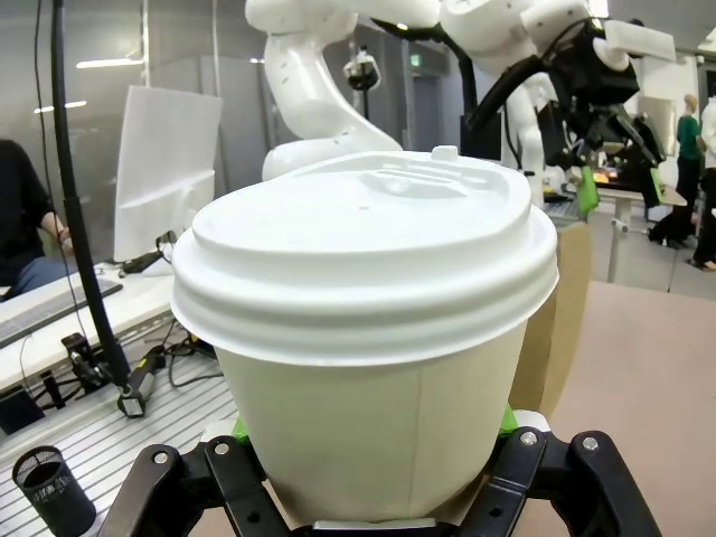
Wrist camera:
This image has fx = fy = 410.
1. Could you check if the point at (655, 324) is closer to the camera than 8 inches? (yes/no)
No
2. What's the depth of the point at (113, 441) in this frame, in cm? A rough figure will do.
54
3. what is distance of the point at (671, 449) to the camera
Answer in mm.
271
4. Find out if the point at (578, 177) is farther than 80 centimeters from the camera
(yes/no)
No
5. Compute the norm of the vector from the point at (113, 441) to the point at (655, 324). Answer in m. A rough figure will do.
0.86
